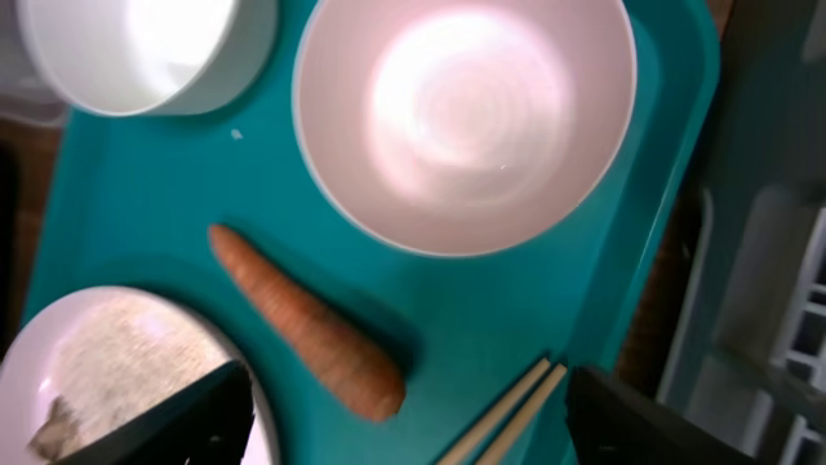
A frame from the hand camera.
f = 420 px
Input: Is the round white plate at (30,389) positioned to the left or right of the gripper in this frame? Answer in a sentence.
Output: Relative to the end effector, the round white plate at (30,389) falls on the left.
Input: Is the orange carrot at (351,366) positioned to the left or right of the gripper in this frame? Answer in a sentence.
Output: Relative to the end effector, the orange carrot falls on the left.
Input: what depth is the round white plate at (30,389) at
(Unit: mm) Answer in a sentence.
Output: The range from the camera to the round white plate at (30,389) is 250 mm.
Input: How far does the hand have to reach forward to get level with the orange carrot, in mm? Answer in a sentence.
Output: The gripper's remaining advance to be level with the orange carrot is 71 mm.
Input: In the gripper's frame, where vertically is the round white plate at (30,389) compared with the gripper's line of pointing, in mm? Answer in a sentence.
Output: The gripper's vertical error to the round white plate at (30,389), expressed in its own frame, is 120 mm down.
